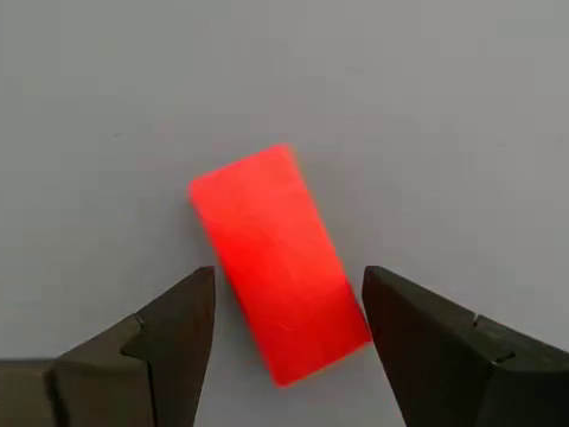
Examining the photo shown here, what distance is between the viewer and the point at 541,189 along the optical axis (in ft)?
0.409

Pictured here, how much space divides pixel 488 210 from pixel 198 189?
0.088 meters

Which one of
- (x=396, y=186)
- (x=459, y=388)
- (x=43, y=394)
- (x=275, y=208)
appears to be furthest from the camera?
(x=396, y=186)

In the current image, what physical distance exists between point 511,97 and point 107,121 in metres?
0.125

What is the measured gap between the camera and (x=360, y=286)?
11.1 cm

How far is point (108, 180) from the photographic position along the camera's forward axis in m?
0.103

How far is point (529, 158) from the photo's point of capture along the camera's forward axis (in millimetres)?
126

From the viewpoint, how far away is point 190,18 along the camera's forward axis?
0.114m

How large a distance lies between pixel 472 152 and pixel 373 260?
1.83 inches

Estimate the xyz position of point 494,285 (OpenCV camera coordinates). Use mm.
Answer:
(61, 21, 117)

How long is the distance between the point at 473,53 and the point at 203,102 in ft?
0.288

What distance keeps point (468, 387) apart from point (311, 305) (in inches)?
1.44

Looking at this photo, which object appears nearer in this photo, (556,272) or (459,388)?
(459,388)

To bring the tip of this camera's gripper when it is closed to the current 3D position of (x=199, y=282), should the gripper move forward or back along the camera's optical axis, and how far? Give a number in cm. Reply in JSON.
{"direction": "back", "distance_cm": 1.9}

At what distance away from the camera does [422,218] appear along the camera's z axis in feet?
0.383

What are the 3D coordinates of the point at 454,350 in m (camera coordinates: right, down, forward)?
(0.029, 0.024, 0.068)

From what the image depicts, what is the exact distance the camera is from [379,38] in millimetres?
123

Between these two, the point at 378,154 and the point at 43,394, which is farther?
the point at 378,154

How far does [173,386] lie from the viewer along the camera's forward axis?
6.8 centimetres

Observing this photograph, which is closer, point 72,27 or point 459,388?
point 459,388

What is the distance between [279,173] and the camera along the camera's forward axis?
0.092 meters

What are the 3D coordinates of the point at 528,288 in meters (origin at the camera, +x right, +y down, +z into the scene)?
(0.072, 0.022, 0.119)

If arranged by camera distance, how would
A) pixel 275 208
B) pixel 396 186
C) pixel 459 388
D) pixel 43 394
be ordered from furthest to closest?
pixel 396 186
pixel 275 208
pixel 459 388
pixel 43 394

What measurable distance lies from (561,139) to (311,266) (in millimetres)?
96

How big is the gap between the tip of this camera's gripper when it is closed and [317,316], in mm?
19

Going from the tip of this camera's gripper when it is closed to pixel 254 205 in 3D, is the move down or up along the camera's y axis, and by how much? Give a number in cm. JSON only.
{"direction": "up", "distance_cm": 2.1}

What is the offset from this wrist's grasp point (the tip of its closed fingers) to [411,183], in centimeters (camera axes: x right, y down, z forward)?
(3.6, -2.8, 0.8)
